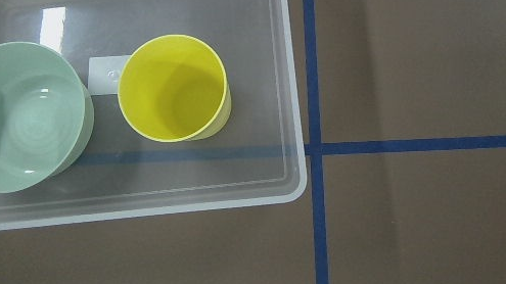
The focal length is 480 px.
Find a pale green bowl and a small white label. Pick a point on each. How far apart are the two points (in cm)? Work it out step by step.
Pale green bowl: at (25, 103), depth ~ 41.6 cm
Small white label: at (104, 69), depth ~ 42.4 cm
Difference across the image ~ 7.3 cm
Depth difference = 42.4 - 41.6 = 0.8 cm
Distance = sqrt(difference across the image**2 + depth difference**2) = sqrt(7.3**2 + 0.8**2) = 7.3 cm
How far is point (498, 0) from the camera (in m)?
0.423
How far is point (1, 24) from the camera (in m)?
0.437
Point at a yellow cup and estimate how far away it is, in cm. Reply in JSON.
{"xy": [175, 95], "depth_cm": 40.9}
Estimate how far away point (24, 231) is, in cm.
39.3
